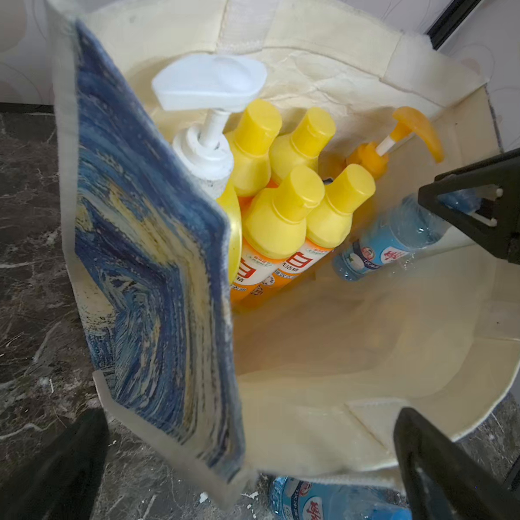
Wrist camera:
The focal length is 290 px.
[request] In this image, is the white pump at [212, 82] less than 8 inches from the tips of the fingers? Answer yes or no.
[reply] Yes.
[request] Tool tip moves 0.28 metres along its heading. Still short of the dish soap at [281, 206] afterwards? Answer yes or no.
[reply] No.
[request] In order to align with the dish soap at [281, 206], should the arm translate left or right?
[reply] Right.
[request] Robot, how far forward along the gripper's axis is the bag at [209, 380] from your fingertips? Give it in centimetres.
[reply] 1.0 centimetres.
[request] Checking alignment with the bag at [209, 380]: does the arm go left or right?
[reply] Left.
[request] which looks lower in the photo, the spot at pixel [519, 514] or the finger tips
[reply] The spot at pixel [519, 514].
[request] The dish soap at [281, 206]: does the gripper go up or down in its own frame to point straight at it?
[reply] Up.
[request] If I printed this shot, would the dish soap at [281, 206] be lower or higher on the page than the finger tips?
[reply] Higher.
